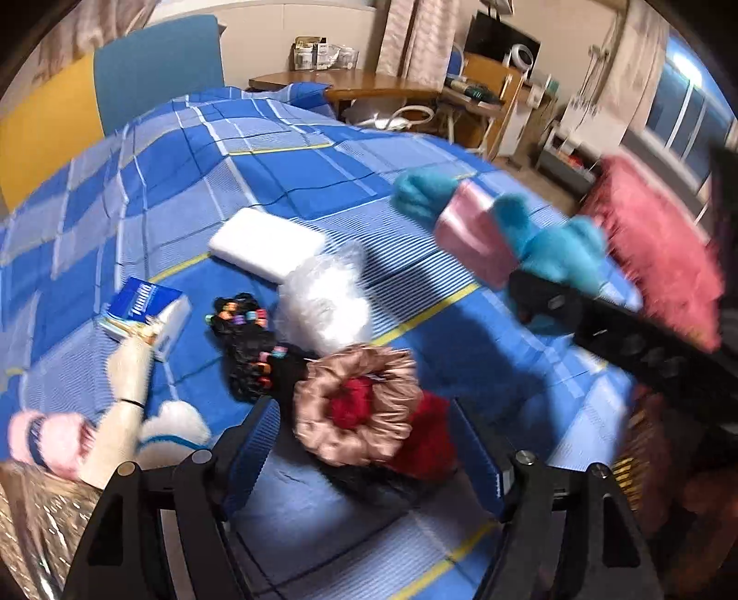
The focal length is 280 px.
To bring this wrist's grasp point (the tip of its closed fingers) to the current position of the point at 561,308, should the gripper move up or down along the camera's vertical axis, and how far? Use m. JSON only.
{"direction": "up", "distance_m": 0.041}

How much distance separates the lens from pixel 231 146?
30.3cm

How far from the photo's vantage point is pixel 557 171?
163.2 centimetres

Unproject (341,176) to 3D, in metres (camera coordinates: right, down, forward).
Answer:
(-0.027, -0.186, 0.328)

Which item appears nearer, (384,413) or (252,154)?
(384,413)

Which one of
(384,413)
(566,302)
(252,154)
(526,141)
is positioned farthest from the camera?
(526,141)

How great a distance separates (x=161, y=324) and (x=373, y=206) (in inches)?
9.58

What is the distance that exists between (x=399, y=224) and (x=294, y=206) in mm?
115

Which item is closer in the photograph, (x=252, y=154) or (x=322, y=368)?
(x=322, y=368)

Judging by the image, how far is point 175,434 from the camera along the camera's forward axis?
0.390ft

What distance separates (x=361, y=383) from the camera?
0.129 metres

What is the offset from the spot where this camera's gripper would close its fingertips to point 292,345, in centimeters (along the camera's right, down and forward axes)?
(-4.2, -2.2, 3.6)

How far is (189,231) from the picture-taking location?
25.3cm

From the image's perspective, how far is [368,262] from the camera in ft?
0.817

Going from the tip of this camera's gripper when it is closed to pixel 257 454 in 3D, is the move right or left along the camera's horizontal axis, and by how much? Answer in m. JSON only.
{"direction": "left", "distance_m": 0.036}

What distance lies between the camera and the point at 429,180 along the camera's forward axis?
0.535ft

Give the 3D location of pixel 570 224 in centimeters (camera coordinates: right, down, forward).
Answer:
(11.9, -5.6, 12.3)

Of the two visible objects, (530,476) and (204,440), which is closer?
(530,476)

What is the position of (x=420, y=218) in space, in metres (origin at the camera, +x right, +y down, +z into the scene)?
(0.039, -0.070, 0.180)

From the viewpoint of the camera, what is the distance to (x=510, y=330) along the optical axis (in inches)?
8.87

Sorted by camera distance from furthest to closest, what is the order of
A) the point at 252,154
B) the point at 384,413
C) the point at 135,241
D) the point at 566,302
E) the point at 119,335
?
the point at 252,154
the point at 135,241
the point at 119,335
the point at 384,413
the point at 566,302

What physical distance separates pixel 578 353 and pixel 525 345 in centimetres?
7.2

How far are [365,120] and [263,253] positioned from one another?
0.800 m

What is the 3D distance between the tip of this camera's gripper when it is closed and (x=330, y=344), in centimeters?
3.1

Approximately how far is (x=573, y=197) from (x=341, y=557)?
2.554 metres

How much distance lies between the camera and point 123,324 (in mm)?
161

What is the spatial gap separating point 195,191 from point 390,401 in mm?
348
